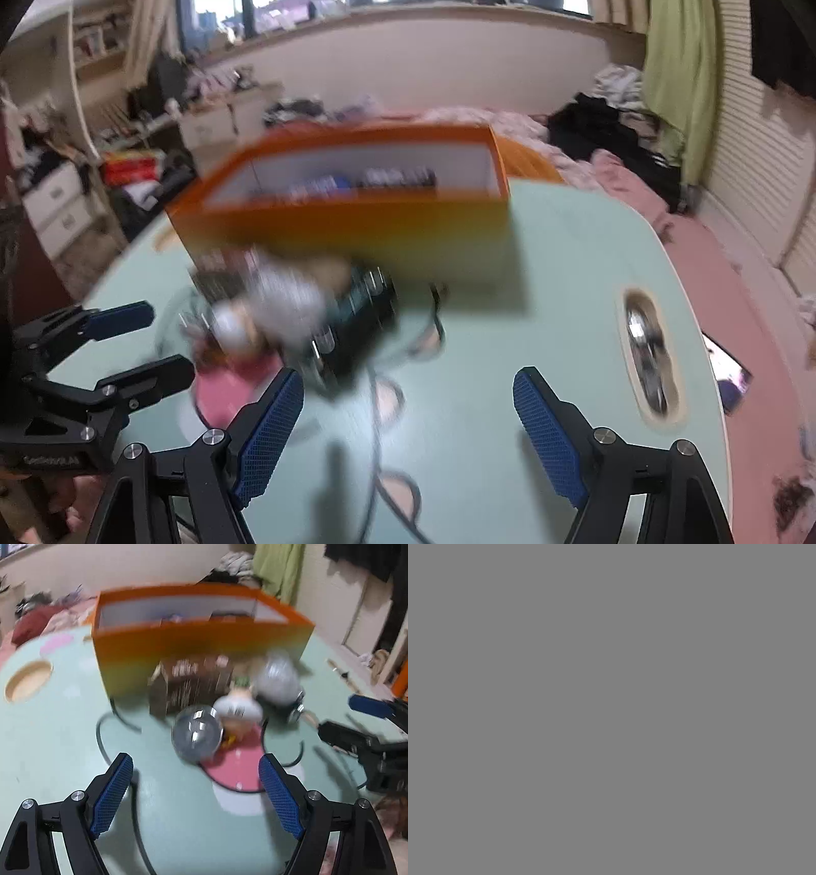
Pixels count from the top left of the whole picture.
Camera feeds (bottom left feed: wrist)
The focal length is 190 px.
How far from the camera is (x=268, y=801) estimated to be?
0.119 meters

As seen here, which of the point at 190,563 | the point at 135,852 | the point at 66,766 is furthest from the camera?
the point at 190,563

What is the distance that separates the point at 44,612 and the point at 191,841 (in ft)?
3.390

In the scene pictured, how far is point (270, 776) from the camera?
9.7 cm

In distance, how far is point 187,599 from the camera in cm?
22.9

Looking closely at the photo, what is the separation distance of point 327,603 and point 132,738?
3.862 ft

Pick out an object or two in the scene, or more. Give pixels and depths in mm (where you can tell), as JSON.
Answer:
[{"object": "brown carton", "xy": [189, 687], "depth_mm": 140}, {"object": "pale green table", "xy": [54, 731], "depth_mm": 127}, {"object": "clear ball", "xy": [197, 735]}, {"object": "grey-white pouch", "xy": [277, 681], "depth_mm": 137}, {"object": "small figure toy", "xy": [238, 712], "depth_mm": 131}, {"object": "orange box", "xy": [196, 643], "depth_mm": 147}]

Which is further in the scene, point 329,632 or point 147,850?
point 329,632

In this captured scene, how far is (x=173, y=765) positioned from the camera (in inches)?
5.11

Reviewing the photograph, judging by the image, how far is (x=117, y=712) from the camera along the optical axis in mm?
152

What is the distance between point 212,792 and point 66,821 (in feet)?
0.302

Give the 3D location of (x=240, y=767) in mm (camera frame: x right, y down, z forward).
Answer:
(27, 43, 136)

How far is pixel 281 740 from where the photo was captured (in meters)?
0.158

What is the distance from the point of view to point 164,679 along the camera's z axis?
0.128 metres

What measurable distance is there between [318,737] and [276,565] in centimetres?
121.3

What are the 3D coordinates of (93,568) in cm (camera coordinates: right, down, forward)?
(-74.6, -96.9, 89.4)

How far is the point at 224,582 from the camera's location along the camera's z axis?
1.090 m

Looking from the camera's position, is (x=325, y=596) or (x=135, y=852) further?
(x=325, y=596)
